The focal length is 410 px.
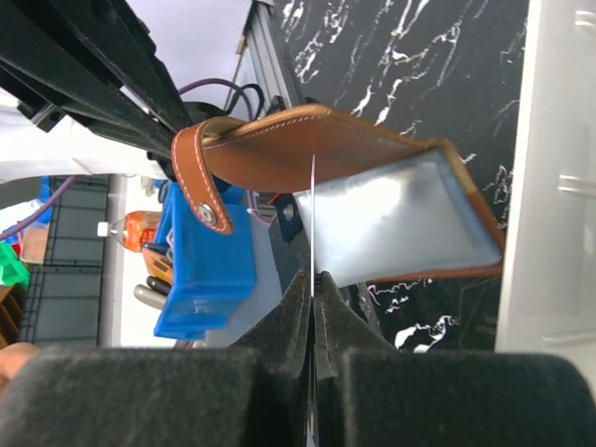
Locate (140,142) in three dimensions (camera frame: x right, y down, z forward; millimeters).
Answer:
(-81, -42, 213)

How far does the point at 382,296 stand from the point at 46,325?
2.219 meters

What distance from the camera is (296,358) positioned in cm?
6.9

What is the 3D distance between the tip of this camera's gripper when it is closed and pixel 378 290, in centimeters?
17.9

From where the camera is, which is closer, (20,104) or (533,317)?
(533,317)

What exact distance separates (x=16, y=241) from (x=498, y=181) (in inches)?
104.39

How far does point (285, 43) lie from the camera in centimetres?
53.8

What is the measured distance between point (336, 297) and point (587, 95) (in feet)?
0.370

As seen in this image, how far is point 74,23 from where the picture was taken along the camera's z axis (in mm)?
165

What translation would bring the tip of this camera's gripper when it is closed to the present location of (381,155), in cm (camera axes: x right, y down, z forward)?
(2.8, -4.8, 1.4)

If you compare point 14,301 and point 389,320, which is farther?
point 14,301

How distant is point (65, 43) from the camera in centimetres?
17.3

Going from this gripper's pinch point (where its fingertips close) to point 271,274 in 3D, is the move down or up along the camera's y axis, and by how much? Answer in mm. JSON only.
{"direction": "down", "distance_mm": 44}

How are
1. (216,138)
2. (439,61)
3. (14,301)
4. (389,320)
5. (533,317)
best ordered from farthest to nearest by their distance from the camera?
(14,301), (389,320), (439,61), (216,138), (533,317)

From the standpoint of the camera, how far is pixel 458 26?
0.847 feet

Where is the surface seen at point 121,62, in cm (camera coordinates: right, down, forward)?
(-7.5, -6.9, 17.6)

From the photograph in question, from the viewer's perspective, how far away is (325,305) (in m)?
0.106

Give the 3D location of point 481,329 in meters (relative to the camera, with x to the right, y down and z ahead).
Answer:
(0.106, 0.061, 0.225)

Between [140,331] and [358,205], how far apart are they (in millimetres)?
2300

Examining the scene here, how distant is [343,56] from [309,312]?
0.349 metres

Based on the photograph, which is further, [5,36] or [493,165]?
[493,165]

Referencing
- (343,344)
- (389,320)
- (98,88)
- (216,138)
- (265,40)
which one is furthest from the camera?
(265,40)

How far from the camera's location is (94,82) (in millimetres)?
176

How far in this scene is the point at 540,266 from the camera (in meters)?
0.129

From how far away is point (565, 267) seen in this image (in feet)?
0.444

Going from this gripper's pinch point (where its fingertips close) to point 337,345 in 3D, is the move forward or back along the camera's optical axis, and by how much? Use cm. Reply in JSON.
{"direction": "back", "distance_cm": 7.0}

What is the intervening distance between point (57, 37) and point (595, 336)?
0.804 ft
